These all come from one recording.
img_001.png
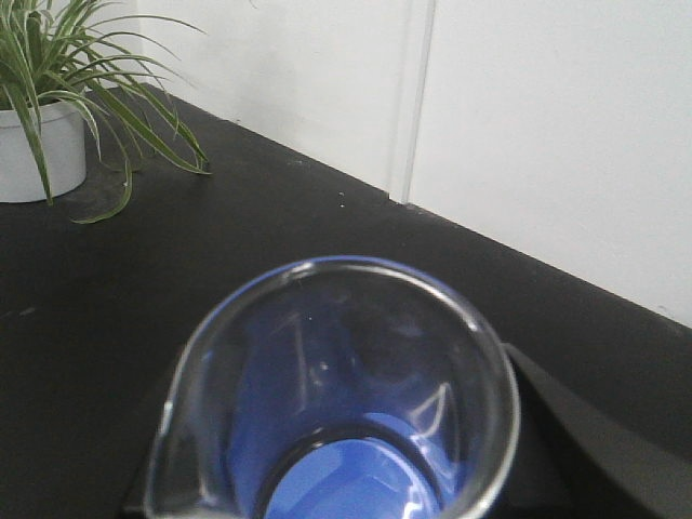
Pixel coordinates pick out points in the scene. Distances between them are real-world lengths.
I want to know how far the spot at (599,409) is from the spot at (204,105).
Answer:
Approx. 90.9 centimetres
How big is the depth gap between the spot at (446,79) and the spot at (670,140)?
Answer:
Approx. 15.4 centimetres
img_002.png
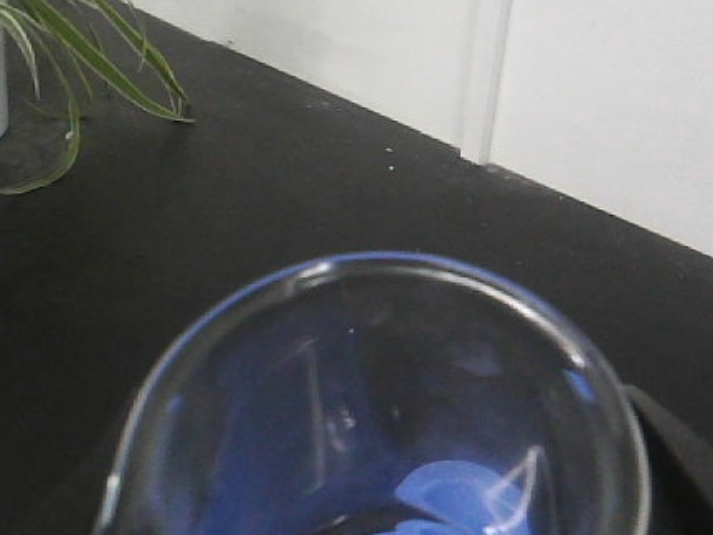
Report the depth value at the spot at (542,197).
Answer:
Approx. 75.3 centimetres
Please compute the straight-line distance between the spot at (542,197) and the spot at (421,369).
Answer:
Approx. 65.7 centimetres
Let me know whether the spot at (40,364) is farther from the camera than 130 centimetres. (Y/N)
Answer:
N
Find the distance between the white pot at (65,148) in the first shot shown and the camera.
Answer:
Approx. 72.0 centimetres
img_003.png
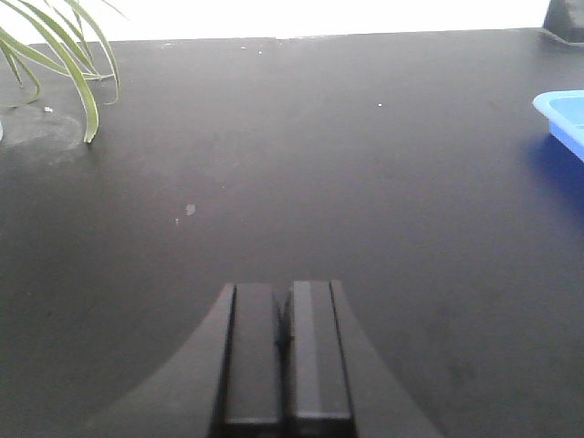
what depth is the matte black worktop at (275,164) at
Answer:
Approx. 43.1 centimetres
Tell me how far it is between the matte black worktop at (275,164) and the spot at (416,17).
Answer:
Approx. 49.8 centimetres
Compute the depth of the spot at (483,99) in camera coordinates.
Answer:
Approx. 53.7 centimetres
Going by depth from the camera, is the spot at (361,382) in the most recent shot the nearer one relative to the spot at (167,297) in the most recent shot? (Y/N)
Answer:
Y
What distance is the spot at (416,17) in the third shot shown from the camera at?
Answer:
Approx. 77.1 centimetres
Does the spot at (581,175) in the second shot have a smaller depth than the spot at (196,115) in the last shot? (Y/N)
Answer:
N
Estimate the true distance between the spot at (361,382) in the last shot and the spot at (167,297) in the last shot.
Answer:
Approx. 23.8 centimetres
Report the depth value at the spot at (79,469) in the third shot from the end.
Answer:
Approx. 8.4 centimetres
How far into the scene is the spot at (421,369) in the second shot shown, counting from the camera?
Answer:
Approx. 12.2 centimetres
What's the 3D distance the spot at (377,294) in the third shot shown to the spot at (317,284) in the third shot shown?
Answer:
Approx. 19.4 centimetres
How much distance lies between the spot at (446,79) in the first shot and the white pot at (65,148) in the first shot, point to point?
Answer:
Approx. 51.1 centimetres
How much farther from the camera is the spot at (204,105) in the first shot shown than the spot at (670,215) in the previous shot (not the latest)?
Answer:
40.5 centimetres
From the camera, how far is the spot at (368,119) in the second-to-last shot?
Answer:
Approx. 88.0 centimetres
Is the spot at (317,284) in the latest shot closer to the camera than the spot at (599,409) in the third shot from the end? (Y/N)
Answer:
Y
